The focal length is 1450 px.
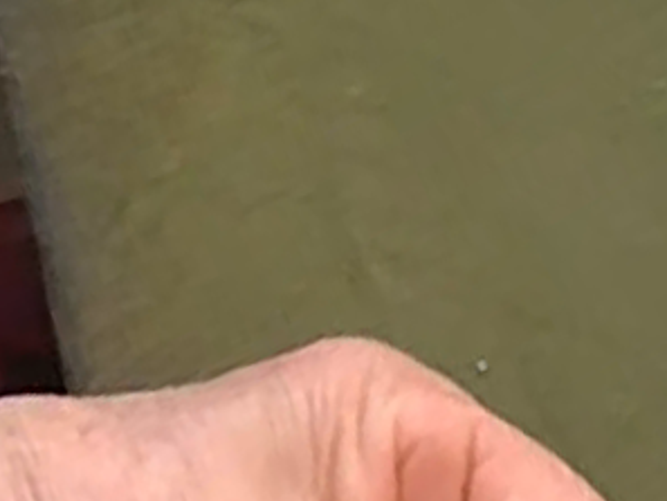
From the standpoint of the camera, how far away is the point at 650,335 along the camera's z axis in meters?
0.255

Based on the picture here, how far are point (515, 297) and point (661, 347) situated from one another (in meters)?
0.027

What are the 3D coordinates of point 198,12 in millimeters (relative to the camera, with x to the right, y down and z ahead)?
(-25, -45, 271)

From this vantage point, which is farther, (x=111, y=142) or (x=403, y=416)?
(x=111, y=142)

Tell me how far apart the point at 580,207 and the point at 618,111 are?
0.064 ft

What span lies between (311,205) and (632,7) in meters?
0.070

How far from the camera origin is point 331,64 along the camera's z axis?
0.879 ft

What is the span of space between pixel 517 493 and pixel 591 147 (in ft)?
0.287

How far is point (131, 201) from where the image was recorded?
0.263 m

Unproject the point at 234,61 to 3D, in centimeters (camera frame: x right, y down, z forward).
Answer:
(-1.8, -3.5, 26.8)

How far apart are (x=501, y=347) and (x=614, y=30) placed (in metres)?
0.062

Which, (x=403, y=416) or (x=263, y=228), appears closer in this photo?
(x=403, y=416)

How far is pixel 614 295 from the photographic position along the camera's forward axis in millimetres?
257

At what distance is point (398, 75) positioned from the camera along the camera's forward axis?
26.7 centimetres

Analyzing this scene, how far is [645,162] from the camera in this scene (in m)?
0.261

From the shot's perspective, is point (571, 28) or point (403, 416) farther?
point (571, 28)

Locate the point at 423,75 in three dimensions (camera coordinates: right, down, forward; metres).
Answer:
(0.017, -0.032, 0.267)

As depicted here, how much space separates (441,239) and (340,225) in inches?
0.72

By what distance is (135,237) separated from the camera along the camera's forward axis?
26.3cm

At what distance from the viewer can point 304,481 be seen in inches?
7.52

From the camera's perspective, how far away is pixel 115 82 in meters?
0.268
